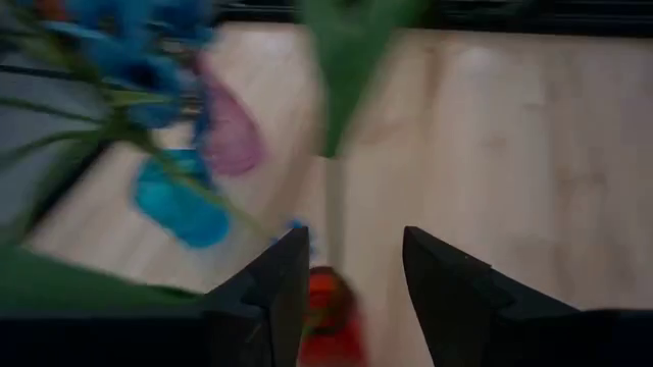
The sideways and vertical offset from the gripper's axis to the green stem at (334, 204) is 1 centimeter to the left and 8 centimeters down.
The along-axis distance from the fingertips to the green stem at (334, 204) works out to 22 centimeters.
